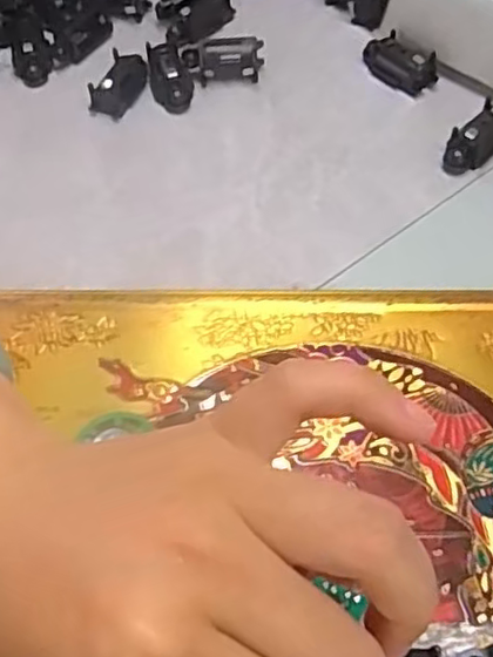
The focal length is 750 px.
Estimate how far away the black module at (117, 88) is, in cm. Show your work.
Edge pixels: (138, 54), (95, 113)
Physical size ≈ 3.3 cm
Size in the image = √((138 - 95)² + (113 - 54)²) = 73 px
Depth = focal length · physical size / size in the image = 750 · 3.3 / 73 = 33.9 cm
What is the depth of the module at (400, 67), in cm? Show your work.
Edge pixels: (366, 44), (436, 82)
Physical size ≈ 3.6 cm
Size in the image = √((436 - 366)² + (82 - 44)²) = 80 px
Depth = focal length · physical size / size in the image = 750 · 3.6 / 80 = 33.8 cm
